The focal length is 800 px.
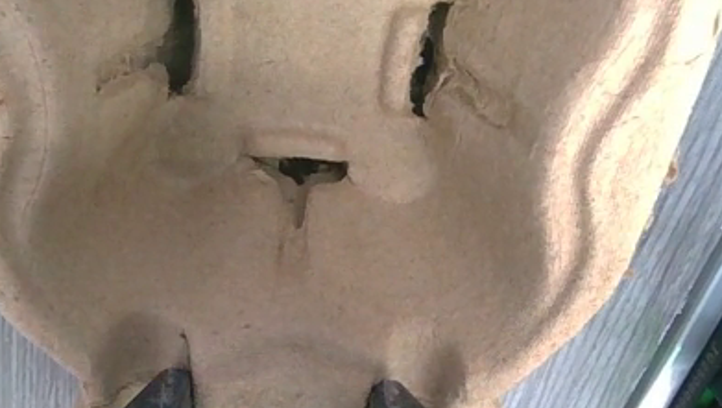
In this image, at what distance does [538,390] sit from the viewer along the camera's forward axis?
264 mm

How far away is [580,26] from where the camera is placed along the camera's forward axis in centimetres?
11.6

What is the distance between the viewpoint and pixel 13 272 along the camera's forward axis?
11.6 cm

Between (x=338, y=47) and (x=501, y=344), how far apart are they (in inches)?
2.45

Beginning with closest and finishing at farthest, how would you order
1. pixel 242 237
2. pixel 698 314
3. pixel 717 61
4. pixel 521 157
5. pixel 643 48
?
pixel 643 48 → pixel 521 157 → pixel 242 237 → pixel 717 61 → pixel 698 314

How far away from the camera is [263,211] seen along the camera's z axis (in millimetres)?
154

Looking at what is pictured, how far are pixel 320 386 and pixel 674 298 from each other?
0.15 meters

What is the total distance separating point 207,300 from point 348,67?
5.1 centimetres

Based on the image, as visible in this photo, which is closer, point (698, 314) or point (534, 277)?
point (534, 277)

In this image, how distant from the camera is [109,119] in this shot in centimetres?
13.0

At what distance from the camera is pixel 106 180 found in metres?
0.13

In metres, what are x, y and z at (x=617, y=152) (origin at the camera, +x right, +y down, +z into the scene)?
(0.035, -0.007, 0.115)

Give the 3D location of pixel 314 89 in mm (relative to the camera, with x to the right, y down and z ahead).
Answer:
(-9, -21, 156)

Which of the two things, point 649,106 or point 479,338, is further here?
point 479,338

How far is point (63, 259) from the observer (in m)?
0.12

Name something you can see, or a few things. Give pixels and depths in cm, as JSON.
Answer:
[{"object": "brown pulp carrier", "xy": [320, 89], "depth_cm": 15.6}]

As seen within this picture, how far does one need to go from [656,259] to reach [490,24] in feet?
0.44

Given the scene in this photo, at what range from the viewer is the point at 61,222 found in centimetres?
12.3
